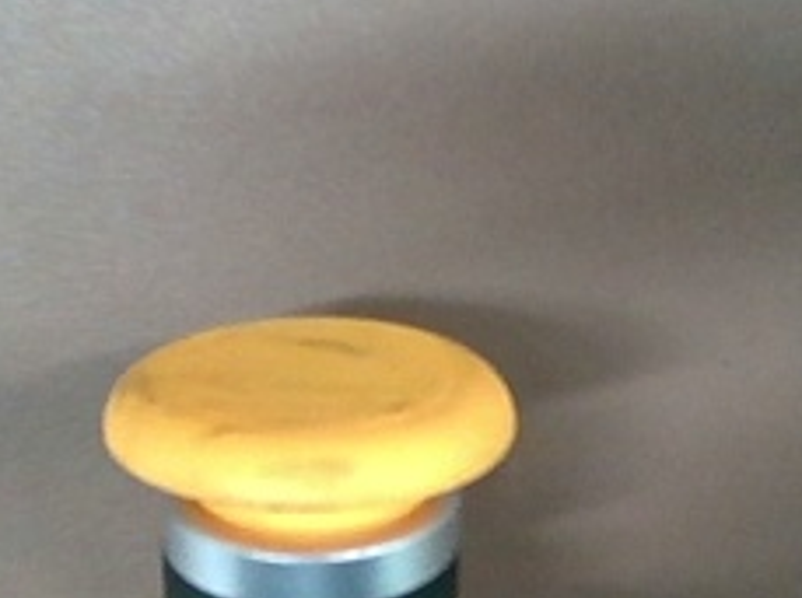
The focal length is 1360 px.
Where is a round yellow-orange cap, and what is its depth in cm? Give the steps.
Location: (313, 431)
Edges: (106, 431), (513, 431)
Size in the image = 513 - 106 = 407 px
Physical size ~ 3.7 cm
Distance from the camera = focal length * physical size / size in the image = 1360 * 3.7 / 407 = 12.4 cm
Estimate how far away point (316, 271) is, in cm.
16.5
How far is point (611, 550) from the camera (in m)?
0.172
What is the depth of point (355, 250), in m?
0.164
